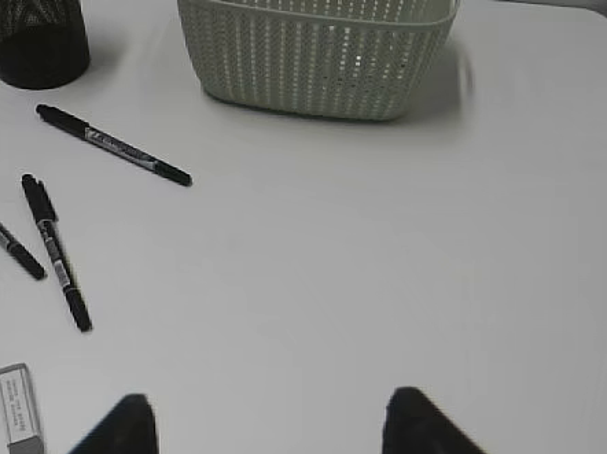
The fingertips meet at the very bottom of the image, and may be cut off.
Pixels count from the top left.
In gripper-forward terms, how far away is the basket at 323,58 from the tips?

399 mm

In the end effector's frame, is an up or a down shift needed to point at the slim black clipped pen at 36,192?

down

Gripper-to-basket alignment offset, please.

41 mm to the right and 34 mm up

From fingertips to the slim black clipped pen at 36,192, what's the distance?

384 mm

